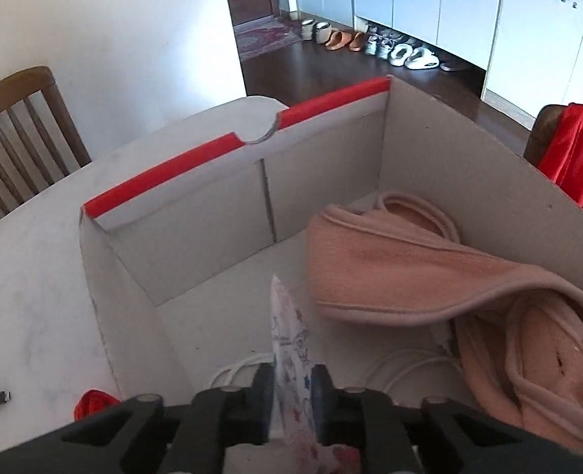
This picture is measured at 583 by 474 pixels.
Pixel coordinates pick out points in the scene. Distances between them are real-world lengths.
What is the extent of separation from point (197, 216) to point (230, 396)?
0.472 feet

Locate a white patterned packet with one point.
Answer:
(288, 339)

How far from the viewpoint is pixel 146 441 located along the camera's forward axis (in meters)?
0.071

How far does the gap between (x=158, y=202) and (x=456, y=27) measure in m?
1.951

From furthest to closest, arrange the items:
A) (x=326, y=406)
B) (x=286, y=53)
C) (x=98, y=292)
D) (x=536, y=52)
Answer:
(x=286, y=53)
(x=536, y=52)
(x=98, y=292)
(x=326, y=406)

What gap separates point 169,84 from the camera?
3.448 feet

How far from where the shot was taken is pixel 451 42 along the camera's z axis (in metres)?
1.656

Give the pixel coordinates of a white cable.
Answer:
(420, 360)

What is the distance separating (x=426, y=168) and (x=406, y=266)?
8.2 centimetres

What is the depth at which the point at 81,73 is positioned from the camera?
85.4 cm

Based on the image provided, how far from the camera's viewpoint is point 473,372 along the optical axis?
16.1 cm

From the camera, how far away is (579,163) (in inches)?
14.44

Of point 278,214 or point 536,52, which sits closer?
point 278,214

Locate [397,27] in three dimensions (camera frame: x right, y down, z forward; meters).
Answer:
(0.603, -1.245, 1.915)

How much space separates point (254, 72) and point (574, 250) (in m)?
2.160

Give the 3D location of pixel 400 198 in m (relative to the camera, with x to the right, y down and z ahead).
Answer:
(0.073, -0.027, 0.246)

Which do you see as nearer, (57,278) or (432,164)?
(432,164)

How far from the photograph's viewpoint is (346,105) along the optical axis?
0.729 feet

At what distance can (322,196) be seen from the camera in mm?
270
